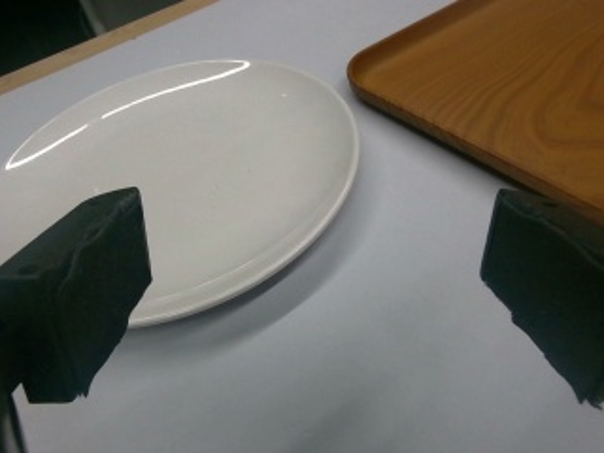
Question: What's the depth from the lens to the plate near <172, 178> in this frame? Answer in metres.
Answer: Approx. 0.226 m

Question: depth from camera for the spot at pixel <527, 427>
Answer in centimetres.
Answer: Approx. 12.5 cm

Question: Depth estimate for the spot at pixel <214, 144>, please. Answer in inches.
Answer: Approx. 9.6 in

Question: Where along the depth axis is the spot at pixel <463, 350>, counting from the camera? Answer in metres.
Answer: Approx. 0.143 m

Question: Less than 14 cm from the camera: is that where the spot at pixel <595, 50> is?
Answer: No

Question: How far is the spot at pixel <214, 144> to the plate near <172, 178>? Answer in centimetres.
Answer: Approx. 3.4 cm

